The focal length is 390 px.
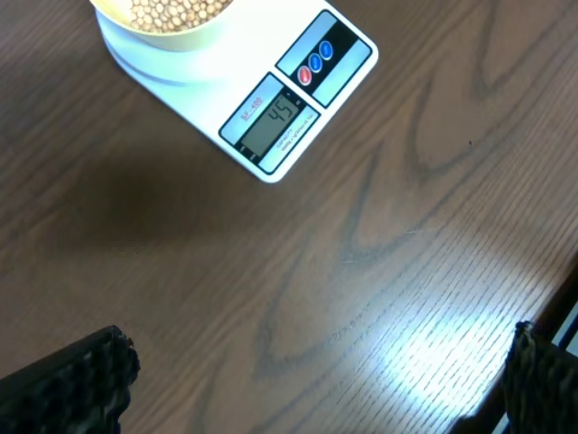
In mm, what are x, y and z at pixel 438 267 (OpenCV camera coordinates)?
(128, 43, 324)

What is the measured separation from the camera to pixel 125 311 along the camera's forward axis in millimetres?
331

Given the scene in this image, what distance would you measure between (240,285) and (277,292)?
31 mm

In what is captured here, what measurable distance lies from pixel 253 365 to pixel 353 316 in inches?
3.59

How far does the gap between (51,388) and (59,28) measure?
1.255ft

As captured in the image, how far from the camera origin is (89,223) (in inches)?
13.38

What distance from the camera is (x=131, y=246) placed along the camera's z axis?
0.336 metres

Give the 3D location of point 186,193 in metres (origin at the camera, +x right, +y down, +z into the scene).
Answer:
(-0.086, -0.020, 0.339)

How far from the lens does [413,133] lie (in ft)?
1.106

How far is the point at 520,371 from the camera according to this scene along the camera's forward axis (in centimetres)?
8.5

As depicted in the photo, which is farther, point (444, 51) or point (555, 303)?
point (444, 51)

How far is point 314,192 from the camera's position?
335mm

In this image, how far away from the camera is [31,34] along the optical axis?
0.360m

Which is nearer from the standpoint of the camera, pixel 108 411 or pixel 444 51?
pixel 108 411

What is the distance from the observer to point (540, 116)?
0.334 meters

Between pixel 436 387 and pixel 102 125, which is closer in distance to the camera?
pixel 436 387

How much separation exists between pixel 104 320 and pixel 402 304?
246 millimetres
